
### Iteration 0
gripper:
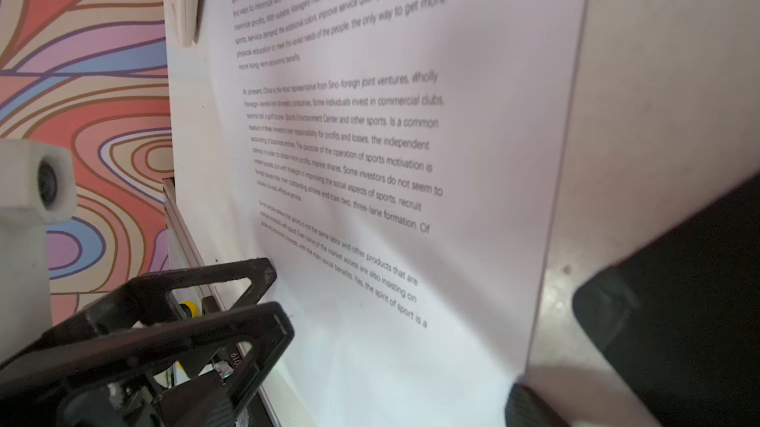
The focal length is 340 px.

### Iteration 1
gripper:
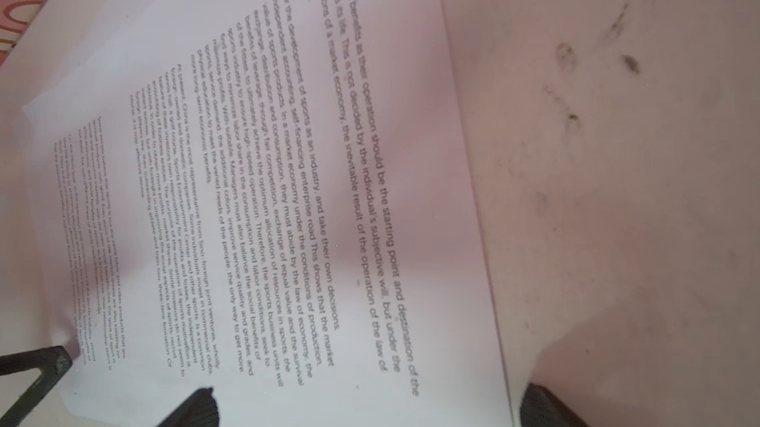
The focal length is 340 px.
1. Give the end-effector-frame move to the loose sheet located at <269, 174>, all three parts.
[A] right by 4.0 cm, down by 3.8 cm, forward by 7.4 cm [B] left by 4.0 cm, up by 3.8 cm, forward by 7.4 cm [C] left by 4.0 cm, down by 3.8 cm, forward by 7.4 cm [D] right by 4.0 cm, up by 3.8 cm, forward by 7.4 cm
B
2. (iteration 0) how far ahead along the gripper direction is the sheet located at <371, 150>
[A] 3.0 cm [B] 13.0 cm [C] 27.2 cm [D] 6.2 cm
D
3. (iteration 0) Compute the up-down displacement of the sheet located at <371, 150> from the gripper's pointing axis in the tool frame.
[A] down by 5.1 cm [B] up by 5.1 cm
B
